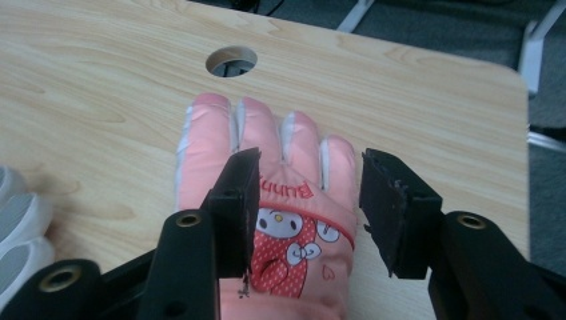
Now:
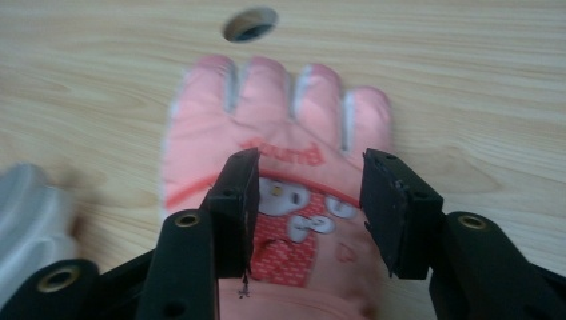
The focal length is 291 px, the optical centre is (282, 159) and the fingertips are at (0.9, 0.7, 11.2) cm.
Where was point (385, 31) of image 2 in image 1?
[343, 90]
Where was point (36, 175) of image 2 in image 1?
[15, 179]
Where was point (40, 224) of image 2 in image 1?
[20, 228]
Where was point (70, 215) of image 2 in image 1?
[47, 221]
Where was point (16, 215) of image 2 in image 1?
out of view
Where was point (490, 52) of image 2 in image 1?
[418, 123]
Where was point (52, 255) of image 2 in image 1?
[31, 259]
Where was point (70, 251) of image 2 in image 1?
[49, 256]
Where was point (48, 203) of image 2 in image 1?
[29, 208]
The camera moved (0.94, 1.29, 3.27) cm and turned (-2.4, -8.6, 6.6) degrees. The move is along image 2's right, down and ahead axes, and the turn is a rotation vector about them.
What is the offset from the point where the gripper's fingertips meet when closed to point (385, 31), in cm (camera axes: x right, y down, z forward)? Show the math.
In image 1: (343, 90)
Lens distortion: small
With the camera's turn undone = (343, 90) rotated by (2.4, 8.6, -6.6) degrees = (382, 64)
Disparity in y = 64 - 31 = 33 px
Pixels from centre = 64 - 159 = -95 px
Depth = (focal length * move down - pixels from centre * move ahead) / disparity = (291 * 1.29 - (-95) * 3.27) / 33 = (375.39 - (-310.65)) / 33 = 686.04 / 33 = 20.8 cm
Right of the camera: about 7.4 cm
Down from the camera: about -9.3 cm
Offset = (right, down, depth) - fingertips = (7.4, -9.3, 20.8) - (0.9, 0.7, 11.2) = (6.5, -10.0, 9.6) cm
Would closing now pinch that exact spot? no
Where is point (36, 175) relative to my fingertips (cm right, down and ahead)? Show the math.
In image 1: (15, 179)
Lens distortion: small
With the camera's turn undone = (15, 179) rotated by (2.4, 8.6, -6.6) degrees = (90, 190)
Disparity in x = 90 - 36 = 54 px
Pixels from centre = 90 - 282 = -192 px
Depth = (focal length * move right - pixels from centre * move ahead) / disparity = (291 * 0.94 - (-192) * 3.27) / 54 = (273.54 - (-627.84)) / 54 = 901.38 / 54 = 16.7 cm
Right of the camera: about -14.3 cm
Down from the camera: about 0.9 cm
Offset = (right, down, depth) - fingertips = (-14.3, 0.9, 16.7) - (0.9, 0.7, 11.2) = (-15.2, 0.2, 5.5) cm
Would closing now pinch that exact spot? no
